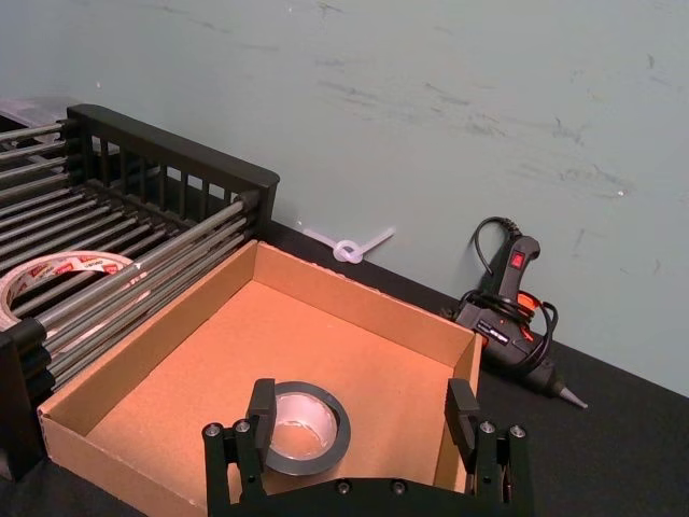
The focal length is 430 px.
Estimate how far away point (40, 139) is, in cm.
38.8
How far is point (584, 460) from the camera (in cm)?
29.1
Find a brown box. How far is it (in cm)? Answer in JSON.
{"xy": [269, 315], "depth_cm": 34.1}
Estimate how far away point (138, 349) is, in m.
0.247
